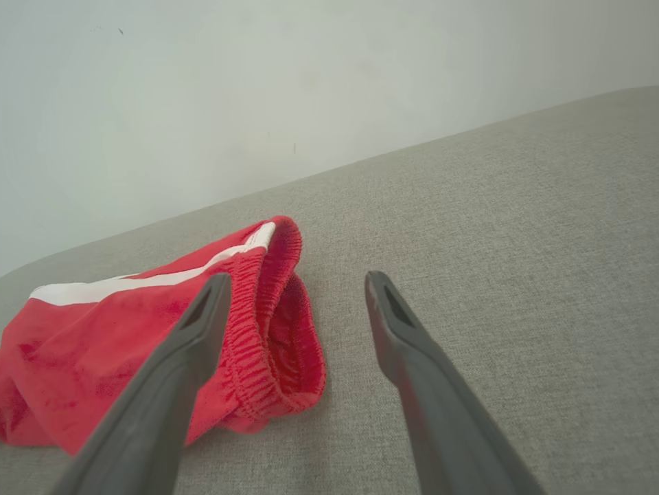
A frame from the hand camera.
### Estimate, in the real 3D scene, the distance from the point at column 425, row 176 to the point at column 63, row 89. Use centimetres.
About 61.4 centimeters.

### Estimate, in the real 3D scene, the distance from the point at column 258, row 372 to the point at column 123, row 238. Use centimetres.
About 41.6 centimeters.

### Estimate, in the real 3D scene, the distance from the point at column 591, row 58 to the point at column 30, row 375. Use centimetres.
About 74.5 centimeters.

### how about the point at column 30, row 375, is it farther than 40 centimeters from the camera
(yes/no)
No.

